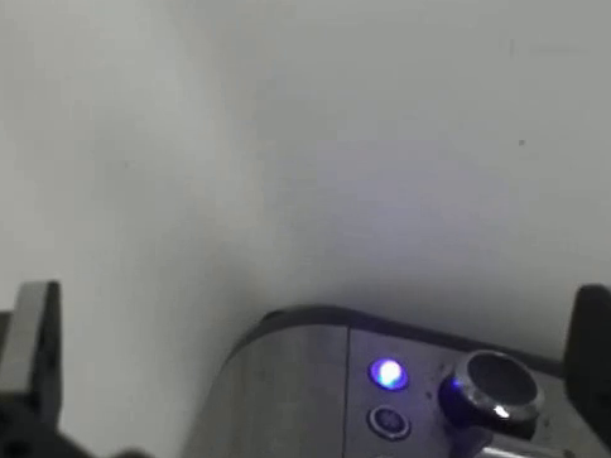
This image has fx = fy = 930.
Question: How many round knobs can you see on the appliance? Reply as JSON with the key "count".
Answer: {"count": 1}

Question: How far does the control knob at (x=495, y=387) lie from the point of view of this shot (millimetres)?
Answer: 252

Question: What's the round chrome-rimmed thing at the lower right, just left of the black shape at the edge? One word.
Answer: Knob

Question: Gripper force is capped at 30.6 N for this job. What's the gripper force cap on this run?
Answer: The gripper force cap is 30.6 N.

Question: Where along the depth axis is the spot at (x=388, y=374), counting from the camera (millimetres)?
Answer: 268

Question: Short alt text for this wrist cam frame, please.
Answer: Silver appliance panel against a pale wall

